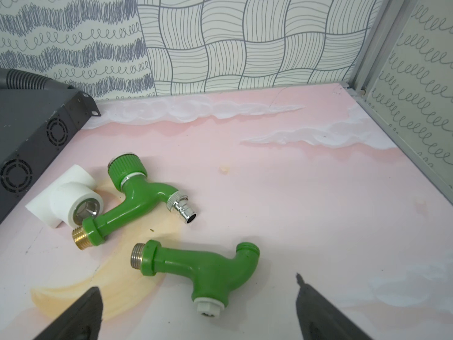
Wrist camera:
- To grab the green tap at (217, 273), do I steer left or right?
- Right
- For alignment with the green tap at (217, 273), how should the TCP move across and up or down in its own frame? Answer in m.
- Right by 0.014 m; down by 0.043 m
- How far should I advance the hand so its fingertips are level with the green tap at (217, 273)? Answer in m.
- 0.049 m
